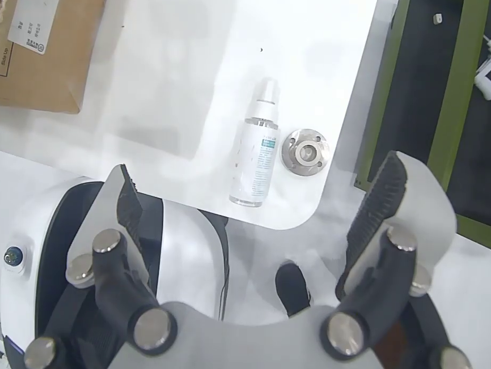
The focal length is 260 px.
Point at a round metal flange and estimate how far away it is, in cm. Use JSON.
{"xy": [306, 151], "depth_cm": 30.8}
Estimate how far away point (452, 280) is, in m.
0.954
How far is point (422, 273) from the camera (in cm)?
7.8
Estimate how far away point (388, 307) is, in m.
0.064
